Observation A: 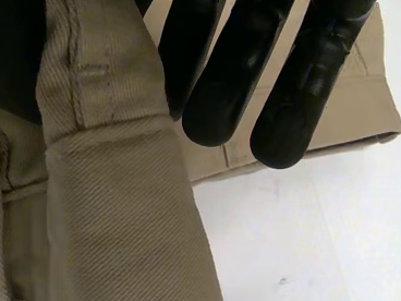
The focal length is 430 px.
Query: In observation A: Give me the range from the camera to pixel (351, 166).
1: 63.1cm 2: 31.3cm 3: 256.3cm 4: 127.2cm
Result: 2: 31.3cm
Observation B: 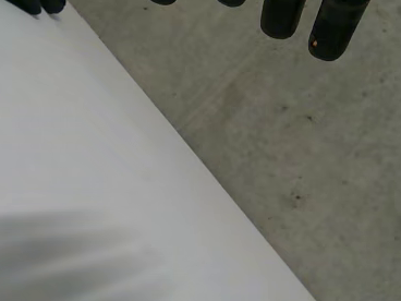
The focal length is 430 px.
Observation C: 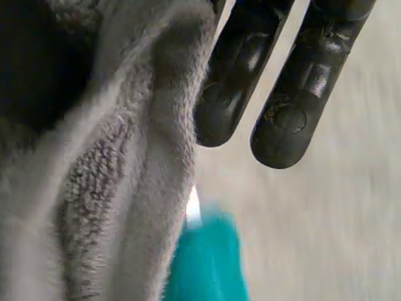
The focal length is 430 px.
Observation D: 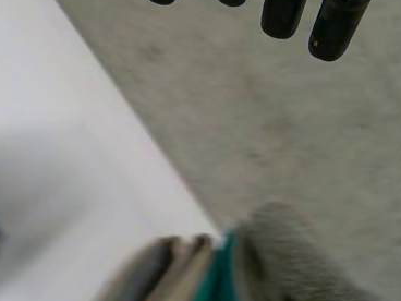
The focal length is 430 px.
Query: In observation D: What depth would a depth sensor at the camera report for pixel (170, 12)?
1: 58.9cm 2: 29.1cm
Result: 1: 58.9cm
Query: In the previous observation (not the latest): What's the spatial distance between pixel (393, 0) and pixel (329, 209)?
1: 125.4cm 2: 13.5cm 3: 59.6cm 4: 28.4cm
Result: 4: 28.4cm
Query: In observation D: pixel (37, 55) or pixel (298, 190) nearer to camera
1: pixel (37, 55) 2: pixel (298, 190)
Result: 1: pixel (37, 55)
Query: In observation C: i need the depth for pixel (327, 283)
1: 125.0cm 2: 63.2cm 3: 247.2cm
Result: 2: 63.2cm
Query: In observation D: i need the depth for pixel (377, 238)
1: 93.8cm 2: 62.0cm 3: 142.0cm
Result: 2: 62.0cm
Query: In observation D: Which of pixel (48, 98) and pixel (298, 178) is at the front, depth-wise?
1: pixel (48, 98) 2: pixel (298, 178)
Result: 1: pixel (48, 98)
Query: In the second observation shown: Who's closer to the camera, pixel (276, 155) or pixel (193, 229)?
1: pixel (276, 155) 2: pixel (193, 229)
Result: 2: pixel (193, 229)
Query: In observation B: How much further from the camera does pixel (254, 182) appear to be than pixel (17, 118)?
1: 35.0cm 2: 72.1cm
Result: 1: 35.0cm
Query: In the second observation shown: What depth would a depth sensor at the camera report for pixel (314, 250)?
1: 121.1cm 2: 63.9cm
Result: 2: 63.9cm
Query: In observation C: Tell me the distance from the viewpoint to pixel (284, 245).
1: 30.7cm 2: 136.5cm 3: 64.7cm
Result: 3: 64.7cm
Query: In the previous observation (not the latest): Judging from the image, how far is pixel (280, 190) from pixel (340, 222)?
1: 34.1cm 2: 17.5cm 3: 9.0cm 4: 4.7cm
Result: 3: 9.0cm
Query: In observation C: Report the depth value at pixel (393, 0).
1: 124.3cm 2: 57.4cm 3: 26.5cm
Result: 2: 57.4cm
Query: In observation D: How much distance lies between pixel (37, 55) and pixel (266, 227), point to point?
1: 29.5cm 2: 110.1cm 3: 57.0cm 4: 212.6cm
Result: 1: 29.5cm
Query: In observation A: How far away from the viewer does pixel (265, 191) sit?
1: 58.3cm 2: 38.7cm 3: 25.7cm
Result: 3: 25.7cm
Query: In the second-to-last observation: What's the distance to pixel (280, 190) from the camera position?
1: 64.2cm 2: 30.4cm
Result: 1: 64.2cm
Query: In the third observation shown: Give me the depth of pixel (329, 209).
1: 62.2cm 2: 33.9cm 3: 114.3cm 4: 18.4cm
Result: 1: 62.2cm
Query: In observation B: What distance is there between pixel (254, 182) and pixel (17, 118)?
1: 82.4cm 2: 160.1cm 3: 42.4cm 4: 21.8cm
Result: 3: 42.4cm
